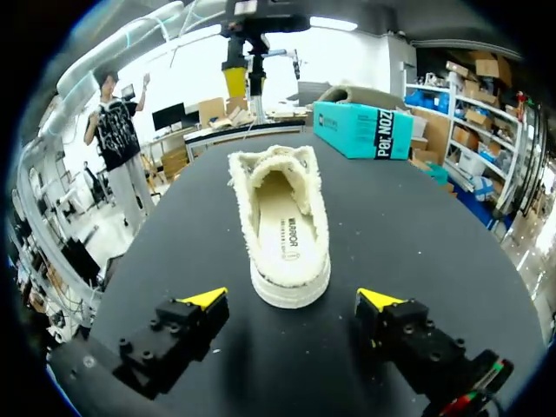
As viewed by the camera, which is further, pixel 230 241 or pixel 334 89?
pixel 334 89

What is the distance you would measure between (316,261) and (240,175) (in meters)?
0.11

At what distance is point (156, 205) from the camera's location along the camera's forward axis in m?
0.32

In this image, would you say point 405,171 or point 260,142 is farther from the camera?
point 260,142

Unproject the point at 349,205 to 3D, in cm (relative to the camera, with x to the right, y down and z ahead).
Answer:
(9.4, -2.6, 27.7)

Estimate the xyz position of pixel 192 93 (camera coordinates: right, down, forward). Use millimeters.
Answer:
(-1683, -2220, 2217)

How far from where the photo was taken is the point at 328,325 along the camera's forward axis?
0.448 ft

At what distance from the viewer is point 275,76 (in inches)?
92.27

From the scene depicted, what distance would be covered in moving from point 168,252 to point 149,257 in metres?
0.04

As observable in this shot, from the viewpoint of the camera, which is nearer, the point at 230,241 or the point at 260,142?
the point at 230,241

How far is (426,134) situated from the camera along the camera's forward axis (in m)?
1.51

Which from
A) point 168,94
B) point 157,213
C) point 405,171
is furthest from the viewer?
point 168,94

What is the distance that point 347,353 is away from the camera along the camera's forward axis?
0.11 metres

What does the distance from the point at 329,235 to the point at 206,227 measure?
0.18 m

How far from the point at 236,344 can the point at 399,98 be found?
2.63m

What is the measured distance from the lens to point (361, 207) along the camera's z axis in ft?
0.89

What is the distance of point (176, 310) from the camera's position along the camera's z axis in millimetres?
61

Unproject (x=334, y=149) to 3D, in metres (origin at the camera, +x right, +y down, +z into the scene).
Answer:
(0.136, -0.222, 0.519)

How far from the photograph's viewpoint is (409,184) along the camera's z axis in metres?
0.34

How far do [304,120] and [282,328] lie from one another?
1477 millimetres

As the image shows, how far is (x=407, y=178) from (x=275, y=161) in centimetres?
35.4

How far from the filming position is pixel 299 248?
17.5cm

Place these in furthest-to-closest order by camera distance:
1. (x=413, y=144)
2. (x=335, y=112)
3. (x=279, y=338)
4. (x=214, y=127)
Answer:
(x=413, y=144) > (x=214, y=127) > (x=335, y=112) > (x=279, y=338)
